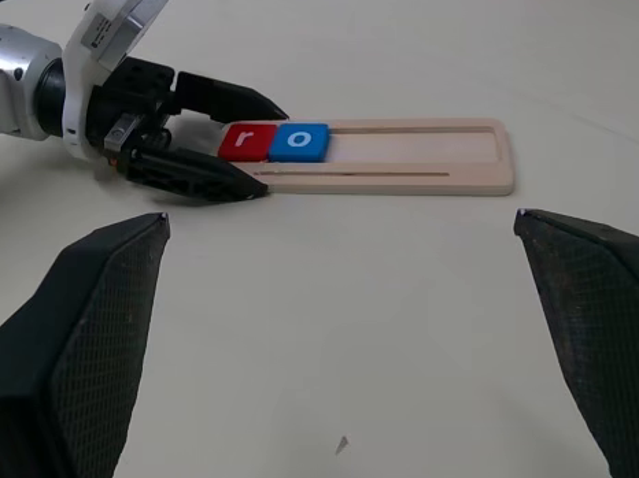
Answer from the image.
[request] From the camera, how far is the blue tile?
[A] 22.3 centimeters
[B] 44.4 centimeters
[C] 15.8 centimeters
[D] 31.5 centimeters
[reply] D
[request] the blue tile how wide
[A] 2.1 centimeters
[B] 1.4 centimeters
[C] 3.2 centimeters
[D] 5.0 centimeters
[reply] C
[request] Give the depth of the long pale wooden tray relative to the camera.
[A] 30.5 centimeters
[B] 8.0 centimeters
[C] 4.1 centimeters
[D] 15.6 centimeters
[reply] A
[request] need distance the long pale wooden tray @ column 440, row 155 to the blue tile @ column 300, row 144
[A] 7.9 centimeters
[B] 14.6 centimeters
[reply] A
